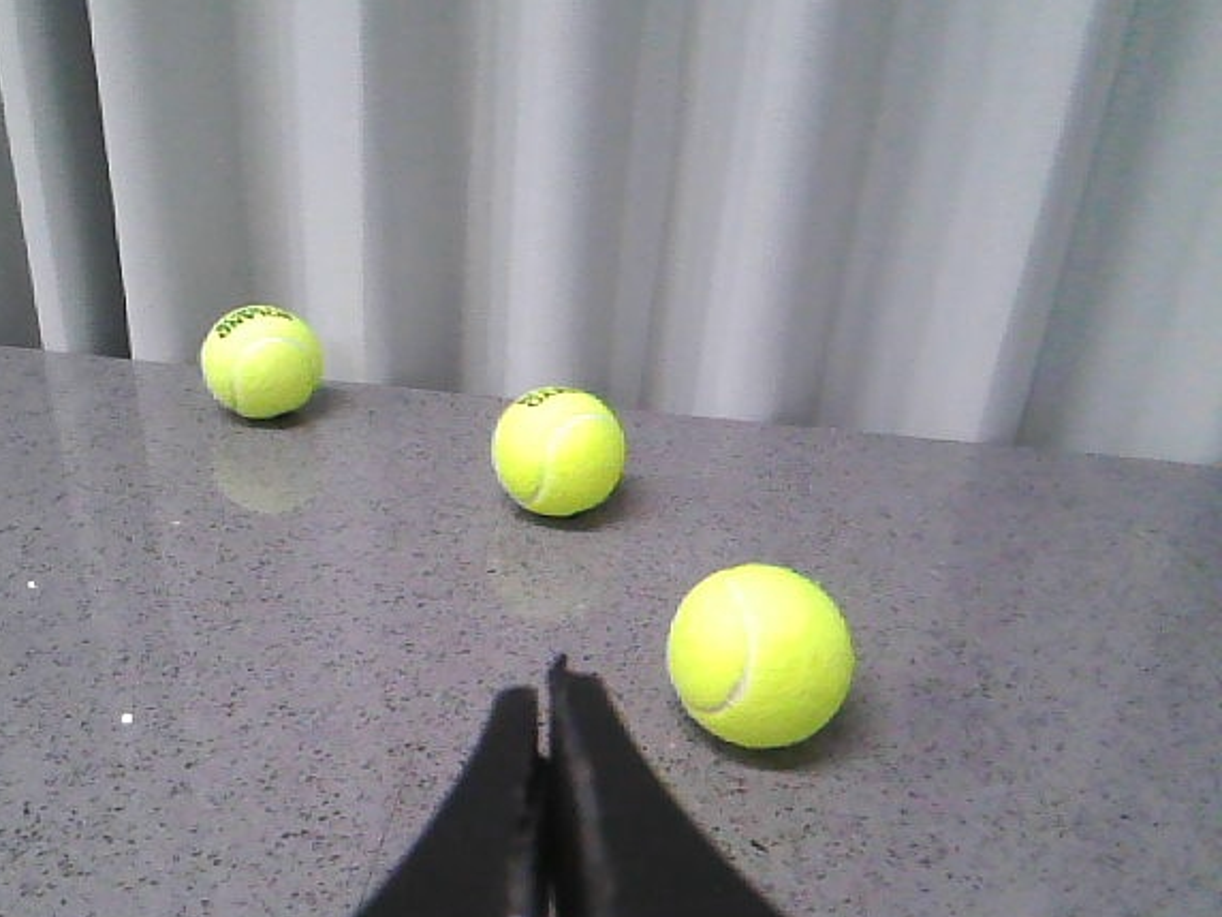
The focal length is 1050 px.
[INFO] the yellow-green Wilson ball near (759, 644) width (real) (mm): 66
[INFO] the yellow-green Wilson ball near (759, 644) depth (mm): 366
